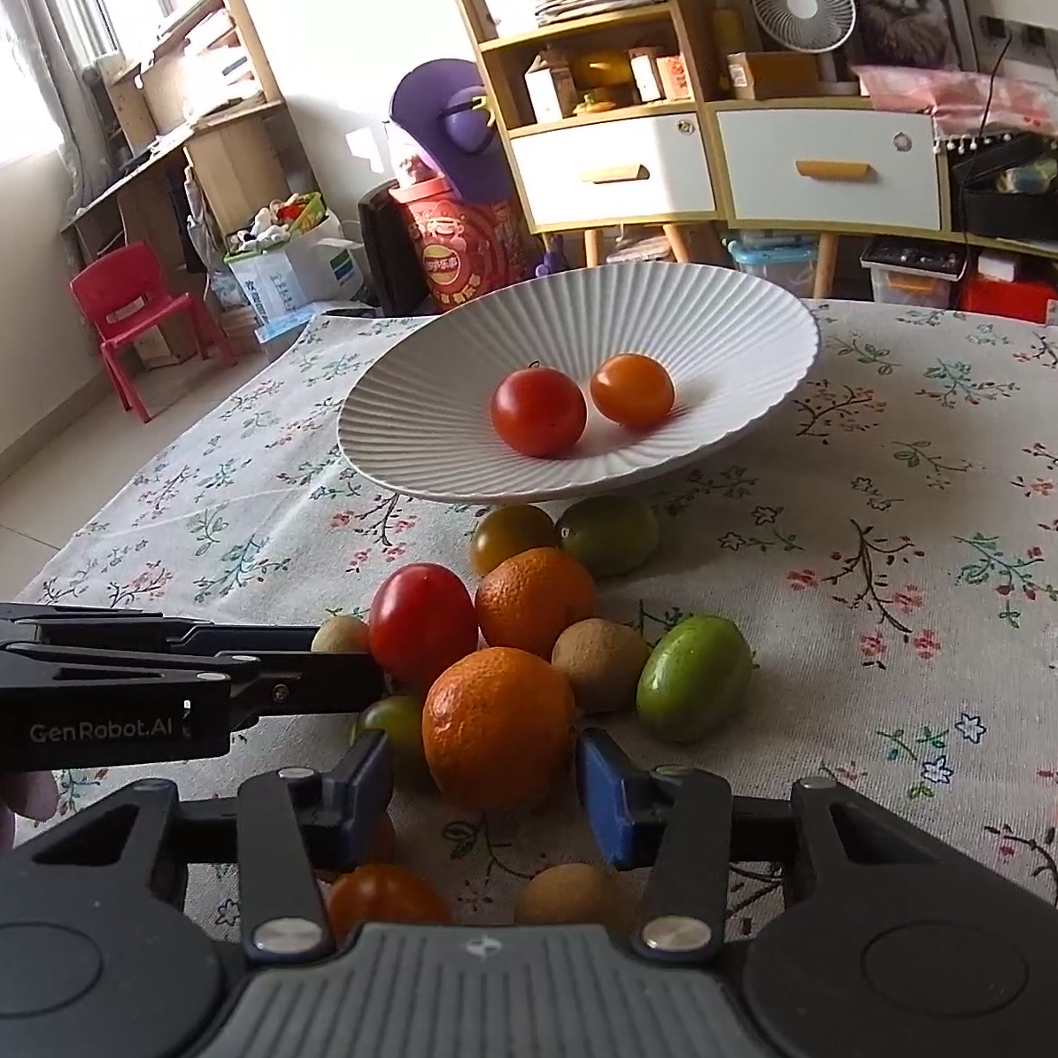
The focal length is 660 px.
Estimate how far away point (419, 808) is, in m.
0.177
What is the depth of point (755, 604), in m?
0.189
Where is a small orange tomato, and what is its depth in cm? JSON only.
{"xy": [385, 892], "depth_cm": 13.5}
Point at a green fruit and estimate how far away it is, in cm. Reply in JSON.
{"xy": [695, 675], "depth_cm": 15.7}
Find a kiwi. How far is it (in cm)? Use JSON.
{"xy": [571, 892], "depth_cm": 12.6}
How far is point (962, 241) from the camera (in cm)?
71.5
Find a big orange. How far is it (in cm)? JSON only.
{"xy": [500, 729], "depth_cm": 14.9}
